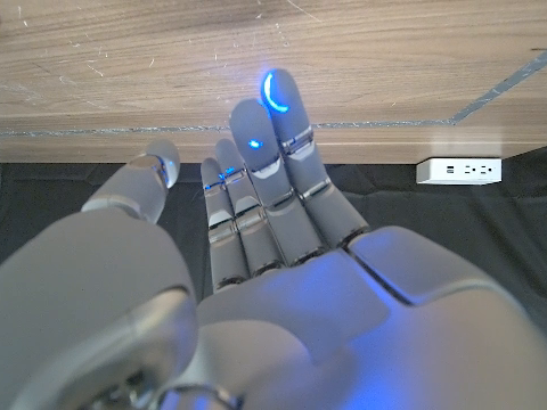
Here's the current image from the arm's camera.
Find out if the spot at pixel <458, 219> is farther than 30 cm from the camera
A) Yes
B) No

A)

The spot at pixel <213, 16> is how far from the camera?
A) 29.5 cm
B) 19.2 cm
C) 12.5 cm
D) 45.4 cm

B)

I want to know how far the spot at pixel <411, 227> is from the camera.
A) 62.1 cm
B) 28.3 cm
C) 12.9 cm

A)

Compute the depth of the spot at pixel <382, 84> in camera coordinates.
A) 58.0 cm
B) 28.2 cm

B)

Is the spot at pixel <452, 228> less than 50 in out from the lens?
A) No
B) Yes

B)

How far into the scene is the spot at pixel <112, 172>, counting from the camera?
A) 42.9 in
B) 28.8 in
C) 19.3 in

B)

